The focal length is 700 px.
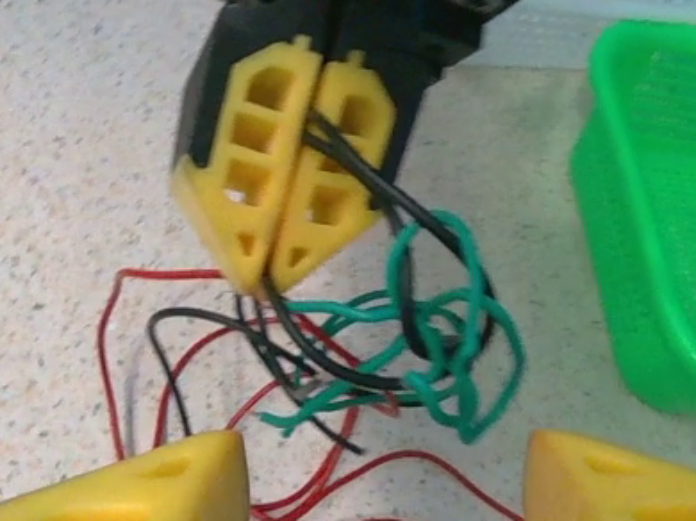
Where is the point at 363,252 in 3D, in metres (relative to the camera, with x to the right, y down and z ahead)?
(0.009, -0.005, 0.412)

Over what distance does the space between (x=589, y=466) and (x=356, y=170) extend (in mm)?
100

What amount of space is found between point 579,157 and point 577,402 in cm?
16.1

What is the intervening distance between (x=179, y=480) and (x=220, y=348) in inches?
11.36

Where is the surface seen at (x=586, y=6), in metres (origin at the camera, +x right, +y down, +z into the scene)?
(0.147, -0.156, 0.413)

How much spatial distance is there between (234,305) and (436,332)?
9.36 inches

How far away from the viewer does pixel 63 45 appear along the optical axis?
0.42m

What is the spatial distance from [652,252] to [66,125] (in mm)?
324

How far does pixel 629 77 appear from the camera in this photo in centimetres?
45.1

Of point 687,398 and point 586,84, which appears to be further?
point 586,84

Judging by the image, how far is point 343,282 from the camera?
15.68 inches

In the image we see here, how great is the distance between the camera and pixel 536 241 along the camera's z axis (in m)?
0.45

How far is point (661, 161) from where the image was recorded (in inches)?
20.10

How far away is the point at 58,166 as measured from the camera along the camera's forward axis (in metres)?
0.38

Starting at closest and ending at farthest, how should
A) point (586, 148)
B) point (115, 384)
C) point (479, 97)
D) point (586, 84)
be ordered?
point (115, 384) < point (586, 148) < point (479, 97) < point (586, 84)

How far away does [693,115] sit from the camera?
0.49 m

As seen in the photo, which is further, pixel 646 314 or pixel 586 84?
pixel 586 84

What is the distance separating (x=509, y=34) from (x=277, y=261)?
1.123 feet

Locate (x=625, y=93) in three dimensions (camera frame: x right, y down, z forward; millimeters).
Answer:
(191, -115, 465)

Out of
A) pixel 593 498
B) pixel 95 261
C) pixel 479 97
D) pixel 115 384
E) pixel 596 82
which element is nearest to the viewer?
pixel 593 498

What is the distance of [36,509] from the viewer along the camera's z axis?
0.241 feet

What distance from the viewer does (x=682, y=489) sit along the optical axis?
7.3 cm
